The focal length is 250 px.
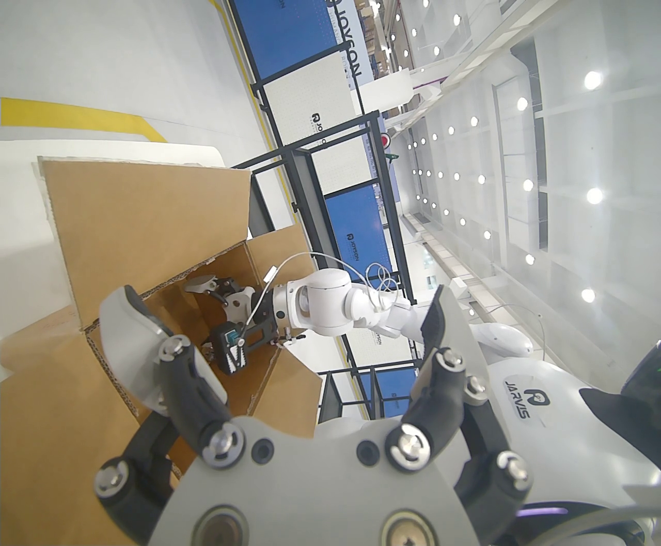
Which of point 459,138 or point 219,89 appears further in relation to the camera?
point 459,138

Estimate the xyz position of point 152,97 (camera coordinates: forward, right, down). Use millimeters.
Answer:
(1319, -919, -1011)

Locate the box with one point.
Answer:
(140, 217)

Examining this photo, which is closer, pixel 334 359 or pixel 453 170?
pixel 334 359

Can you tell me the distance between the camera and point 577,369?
12.054 ft

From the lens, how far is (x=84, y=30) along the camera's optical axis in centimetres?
95.4

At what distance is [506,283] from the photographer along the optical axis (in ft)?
16.229

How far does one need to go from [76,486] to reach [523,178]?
5.641 metres

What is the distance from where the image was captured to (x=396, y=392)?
3.155 metres

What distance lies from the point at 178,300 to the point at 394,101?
4.587 metres

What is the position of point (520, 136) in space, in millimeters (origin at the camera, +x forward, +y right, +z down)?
(3818, 3345, -2304)

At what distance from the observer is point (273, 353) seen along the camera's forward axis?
481 mm

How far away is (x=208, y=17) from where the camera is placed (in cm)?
208.6

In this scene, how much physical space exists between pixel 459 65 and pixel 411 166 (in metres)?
2.445

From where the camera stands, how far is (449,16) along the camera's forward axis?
3744mm

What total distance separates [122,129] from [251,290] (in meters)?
1.280

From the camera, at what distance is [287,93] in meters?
2.661

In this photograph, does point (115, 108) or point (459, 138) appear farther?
point (459, 138)
